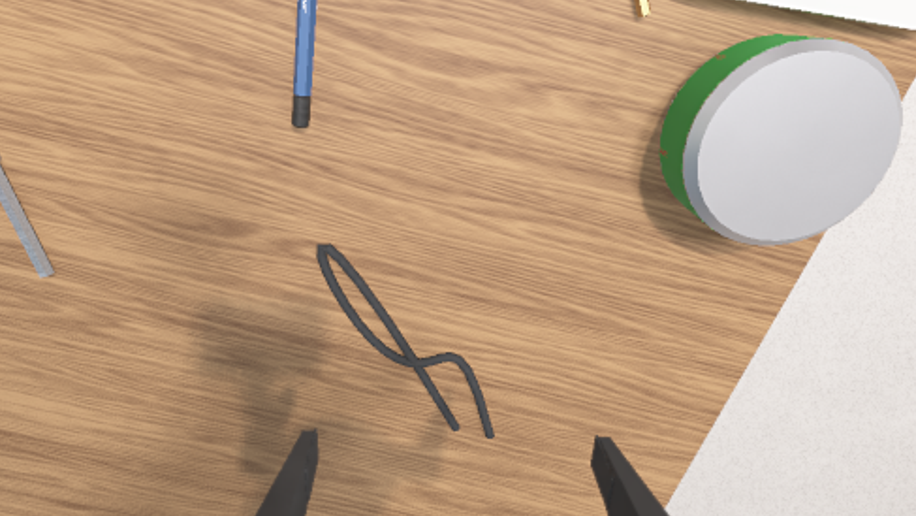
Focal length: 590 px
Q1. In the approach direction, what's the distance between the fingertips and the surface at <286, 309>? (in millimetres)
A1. 144

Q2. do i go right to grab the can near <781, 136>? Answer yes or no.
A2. yes

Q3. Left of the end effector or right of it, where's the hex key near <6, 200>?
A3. left

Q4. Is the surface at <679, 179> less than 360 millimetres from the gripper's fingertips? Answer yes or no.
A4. yes

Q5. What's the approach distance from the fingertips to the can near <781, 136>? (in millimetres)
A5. 110

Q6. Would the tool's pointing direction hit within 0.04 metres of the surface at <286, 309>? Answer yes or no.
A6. no

